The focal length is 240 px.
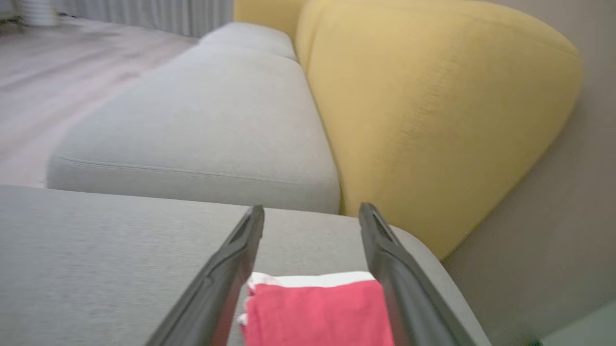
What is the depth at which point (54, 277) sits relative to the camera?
19.6cm

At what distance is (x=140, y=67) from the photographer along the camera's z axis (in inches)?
67.47

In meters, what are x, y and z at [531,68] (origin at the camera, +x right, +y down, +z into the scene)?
(0.321, -0.178, 0.325)

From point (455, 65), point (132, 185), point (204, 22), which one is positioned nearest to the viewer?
point (455, 65)

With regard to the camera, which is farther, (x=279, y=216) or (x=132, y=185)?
(x=132, y=185)

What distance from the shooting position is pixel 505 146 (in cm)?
39.6

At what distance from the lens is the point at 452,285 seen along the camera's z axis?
331mm

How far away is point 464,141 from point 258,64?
0.876 metres

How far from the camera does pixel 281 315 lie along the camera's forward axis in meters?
0.180

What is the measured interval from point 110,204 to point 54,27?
132.10 inches

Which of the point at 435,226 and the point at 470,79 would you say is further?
the point at 435,226

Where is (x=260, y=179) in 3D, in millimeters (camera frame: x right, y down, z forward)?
(-91, -25, 448)

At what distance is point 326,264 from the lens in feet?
0.926

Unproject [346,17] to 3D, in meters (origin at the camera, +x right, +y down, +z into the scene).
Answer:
(0.127, -0.590, 0.783)

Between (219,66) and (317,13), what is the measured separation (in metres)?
0.822

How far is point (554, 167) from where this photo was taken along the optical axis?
0.412 m

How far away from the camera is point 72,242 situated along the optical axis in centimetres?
22.7

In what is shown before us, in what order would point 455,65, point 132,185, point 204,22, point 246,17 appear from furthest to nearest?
point 204,22, point 246,17, point 132,185, point 455,65

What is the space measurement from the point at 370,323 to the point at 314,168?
345mm

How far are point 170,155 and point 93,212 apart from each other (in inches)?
7.00

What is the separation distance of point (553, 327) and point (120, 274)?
80.6cm

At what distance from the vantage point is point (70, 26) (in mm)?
2268
